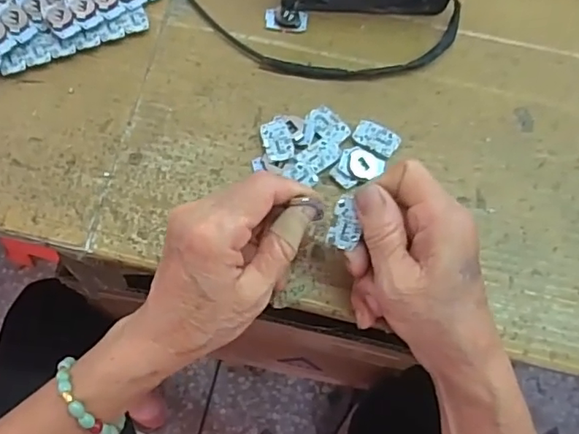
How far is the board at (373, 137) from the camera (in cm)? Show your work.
Edges: (354, 127), (397, 149)
True size ≈ 3.2 cm
Size in the image = √((397 - 354)² + (149 - 127)²) = 48 px
Focal length ≈ 540 px
Depth = focal length × true size / size in the image = 540 × 3.2 / 48 = 36.0 cm
